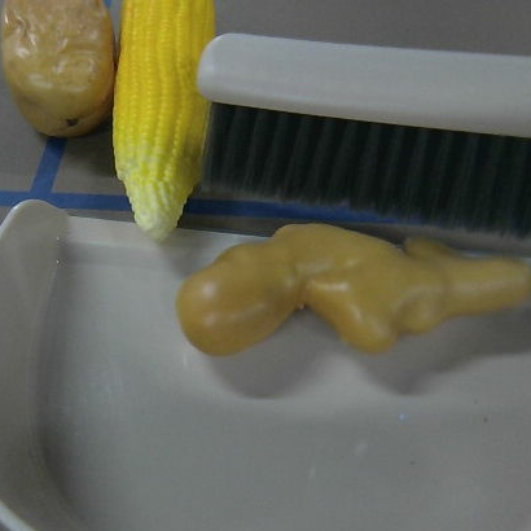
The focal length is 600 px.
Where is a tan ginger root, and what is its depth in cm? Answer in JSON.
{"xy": [378, 290], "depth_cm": 20.9}
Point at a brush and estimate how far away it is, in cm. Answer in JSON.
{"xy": [470, 141], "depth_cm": 20.5}
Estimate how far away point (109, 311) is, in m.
0.247
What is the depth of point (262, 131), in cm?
21.9
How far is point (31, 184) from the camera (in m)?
0.292
